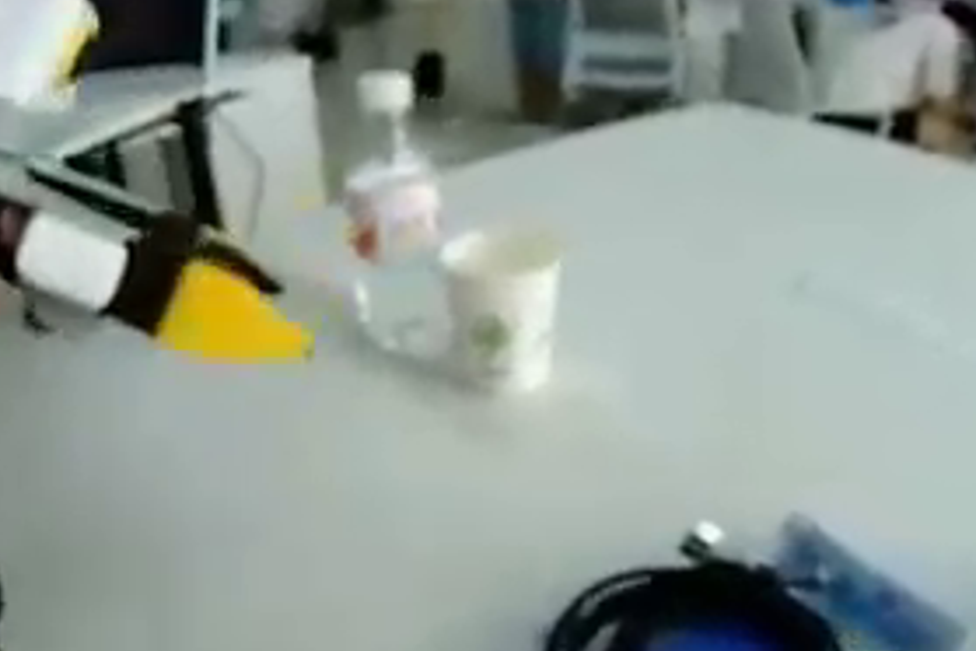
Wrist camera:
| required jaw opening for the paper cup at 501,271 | 5.7 cm. |
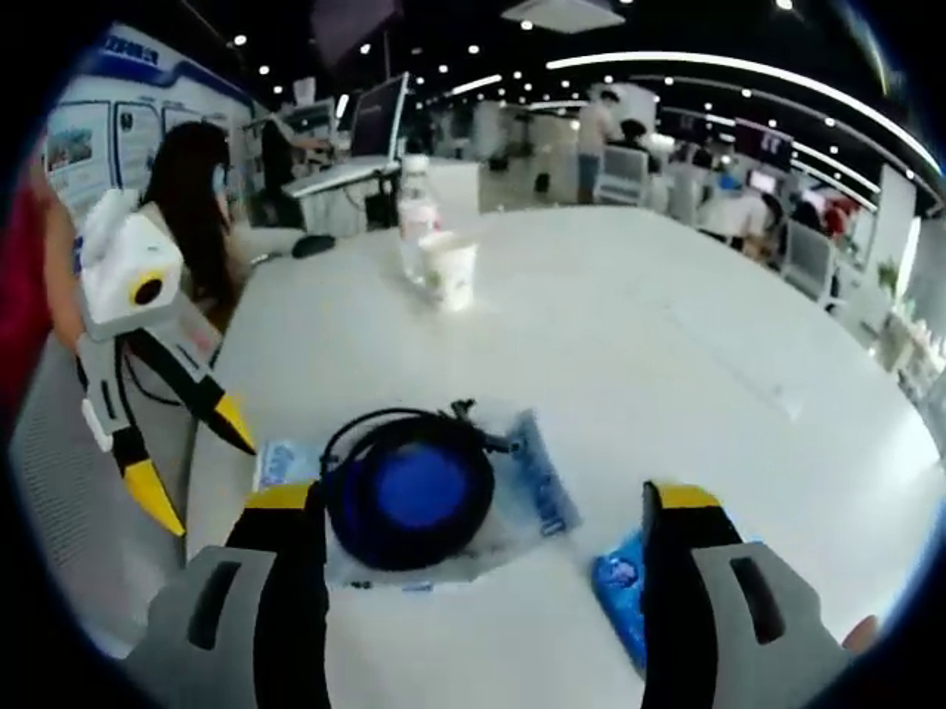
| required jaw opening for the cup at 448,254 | 5.6 cm. |
